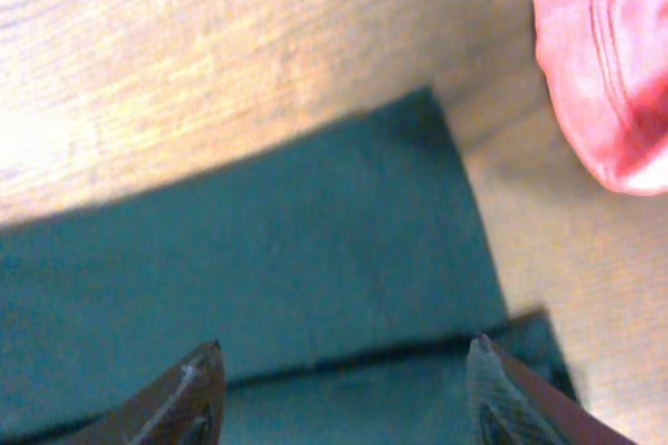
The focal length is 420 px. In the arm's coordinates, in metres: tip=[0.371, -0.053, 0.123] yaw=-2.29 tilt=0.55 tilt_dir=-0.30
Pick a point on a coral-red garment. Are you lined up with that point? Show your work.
Coral-red garment: pixel (650, 52)
Where the gripper would land: (404, 304)
Error right in the picture ≈ 0.110 m
Error up in the picture ≈ 0.115 m
Picture right, in the arm's axes = (cos(yaw), sin(yaw)) = (cos(-2.29), sin(-2.29)) = (-0.659, -0.752)
Picture up, in the arm's axes = (-sin(yaw), cos(yaw)) = (0.752, -0.659)
Move = error right × picture right + error up × picture up = 0.110 × (-0.659, -0.752) + 0.115 × (0.752, -0.659) = (0.014, -0.159) m
New position = tip + move = (0.371, -0.053) + (0.014, -0.159) = (0.385, -0.212) m
Distance to move = √(0.014² + (-0.159)²) = 0.160 m
Lined up (within 0.02 m)? 0.160 ≥ 0.02, so no
